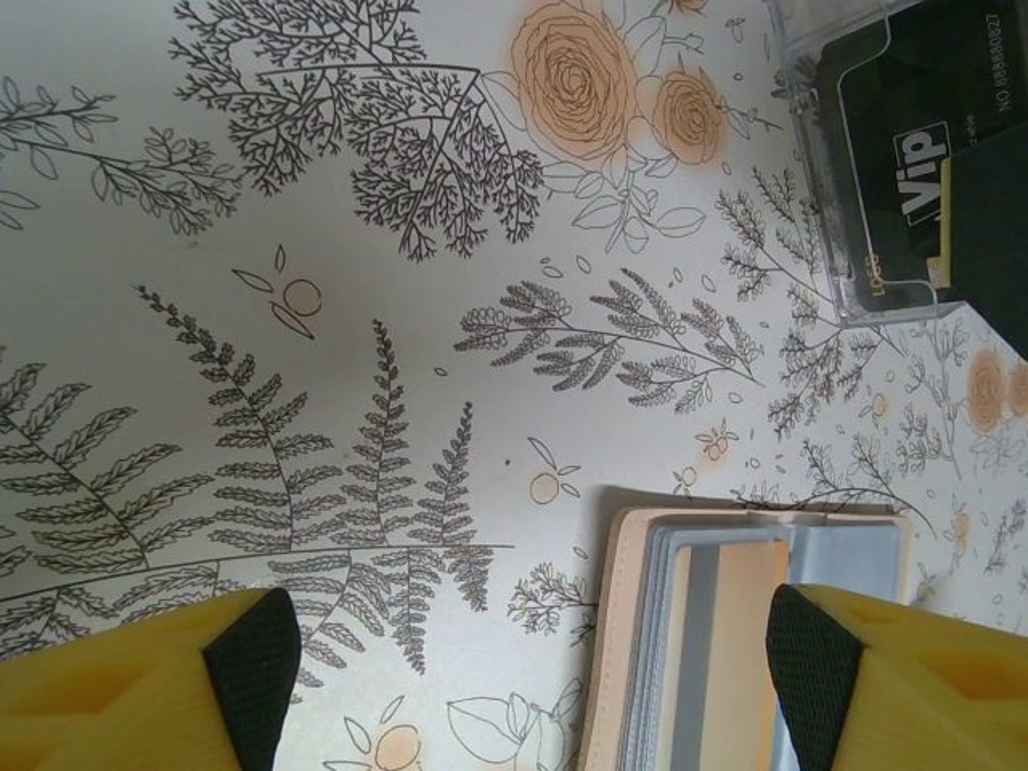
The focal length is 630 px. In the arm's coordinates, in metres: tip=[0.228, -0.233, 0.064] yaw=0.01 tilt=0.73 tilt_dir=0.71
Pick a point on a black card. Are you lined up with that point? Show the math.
Black card: at (919, 100)
Going straight down, the gripper lands at: (396, 545)
Error right in the image: about 0.158 m
Error up in the image: about 0.120 m
Image right, in the arm's axes = (cos(yaw), sin(yaw)) = (cos(0.01), sin(0.01)) = (1.000, 0.010)
Image up, in the arm's axes = (-sin(yaw), cos(yaw)) = (-0.010, 1.000)
Move = error right * image right + error up * image up = 0.158 * (1.000, 0.010) + 0.120 * (-0.010, 1.000) = (0.157, 0.122) m
Target = tip + move = (0.228, -0.233) + (0.157, 0.122) = (0.385, -0.111) m
Distance to move = sqrt(0.157^2 + 0.122^2) = 0.199 m
Lined up (within 0.02 m)? 0.199 >= 0.02, so no
